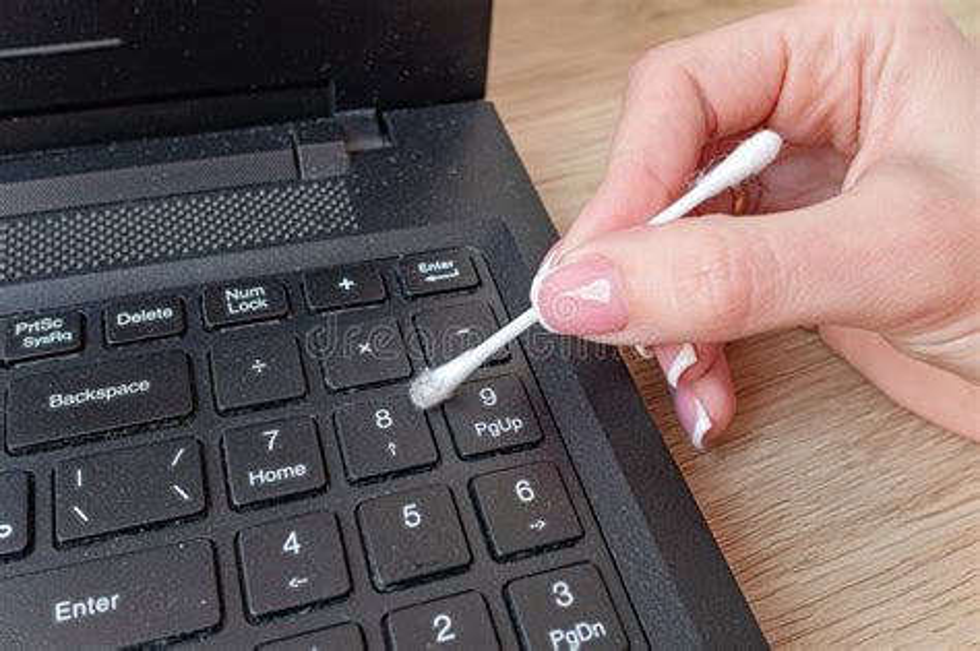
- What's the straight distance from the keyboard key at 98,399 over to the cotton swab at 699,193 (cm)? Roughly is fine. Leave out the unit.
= 9
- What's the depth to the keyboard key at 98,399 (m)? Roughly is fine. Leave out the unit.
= 0.20
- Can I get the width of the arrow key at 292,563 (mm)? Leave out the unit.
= 14
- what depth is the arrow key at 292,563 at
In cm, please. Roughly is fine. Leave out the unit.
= 19
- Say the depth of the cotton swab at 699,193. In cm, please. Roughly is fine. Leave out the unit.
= 21
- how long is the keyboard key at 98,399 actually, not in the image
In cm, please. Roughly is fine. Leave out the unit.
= 3
